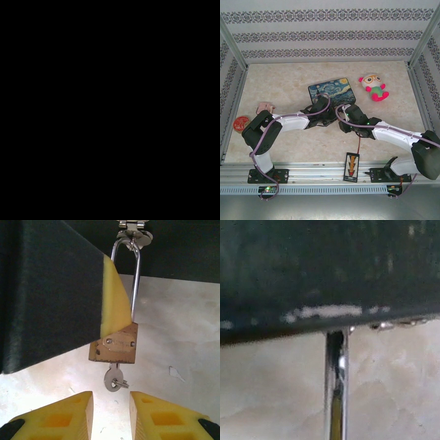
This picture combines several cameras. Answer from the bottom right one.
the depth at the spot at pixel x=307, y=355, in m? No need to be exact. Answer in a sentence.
From the lens, the spot at pixel x=307, y=355 is about 0.15 metres away.
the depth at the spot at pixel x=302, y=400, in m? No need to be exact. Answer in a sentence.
From the lens, the spot at pixel x=302, y=400 is about 0.15 metres away.
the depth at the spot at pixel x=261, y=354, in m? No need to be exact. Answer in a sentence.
From the lens, the spot at pixel x=261, y=354 is about 0.14 metres away.
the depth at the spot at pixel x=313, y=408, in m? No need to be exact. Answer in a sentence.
From the lens, the spot at pixel x=313, y=408 is about 0.16 metres away.
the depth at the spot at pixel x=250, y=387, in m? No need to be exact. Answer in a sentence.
From the lens, the spot at pixel x=250, y=387 is about 0.13 metres away.
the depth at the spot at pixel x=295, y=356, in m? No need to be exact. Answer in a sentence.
From the lens, the spot at pixel x=295, y=356 is about 0.15 metres away.
